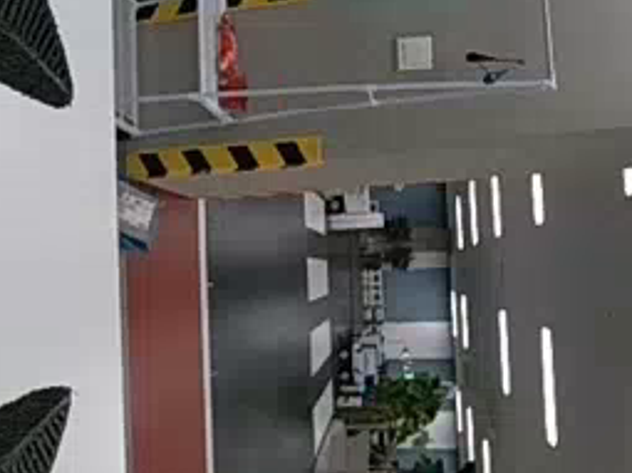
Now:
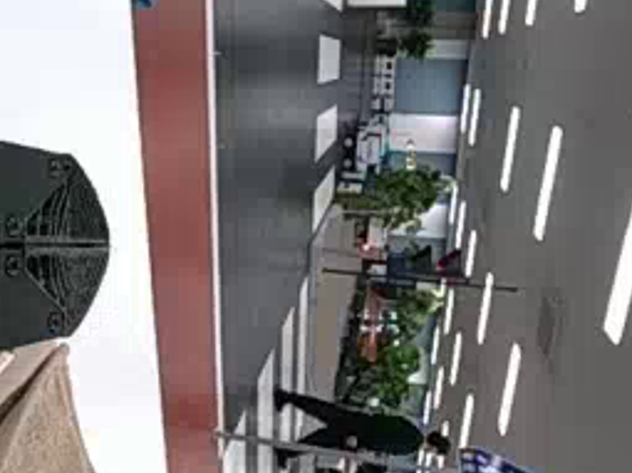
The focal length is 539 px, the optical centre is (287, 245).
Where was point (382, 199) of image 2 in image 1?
[384, 411]
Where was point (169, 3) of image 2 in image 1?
[165, 247]
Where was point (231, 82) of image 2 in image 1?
[224, 310]
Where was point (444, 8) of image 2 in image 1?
[420, 225]
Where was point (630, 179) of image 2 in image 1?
[629, 377]
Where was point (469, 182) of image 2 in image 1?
[471, 386]
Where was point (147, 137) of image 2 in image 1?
[140, 370]
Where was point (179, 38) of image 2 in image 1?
[174, 275]
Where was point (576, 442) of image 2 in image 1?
out of view
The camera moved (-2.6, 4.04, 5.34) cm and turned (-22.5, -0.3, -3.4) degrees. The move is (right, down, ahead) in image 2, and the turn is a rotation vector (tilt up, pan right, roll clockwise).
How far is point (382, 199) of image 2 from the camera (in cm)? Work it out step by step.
Same point in image 1: (384, 411)
Lens distortion: small
Corrected for the turn = (384, 411) rotated by (22.5, 0.3, 3.4) degrees = (379, 200)
Parallax in x = 379 - 382 = -3 px, too small to triangulate
Depth by eye ≈ 890.0 cm
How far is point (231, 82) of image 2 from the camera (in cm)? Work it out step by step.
Same point in image 1: (224, 310)
Lens distortion: small
Corrected for the turn = (224, 310) rotated by (22.5, 0.3, 3.4) degrees = (228, 90)
Parallax in y = 90 - 82 = 8 px, too small to triangulate
Depth by eye ≈ 332.7 cm
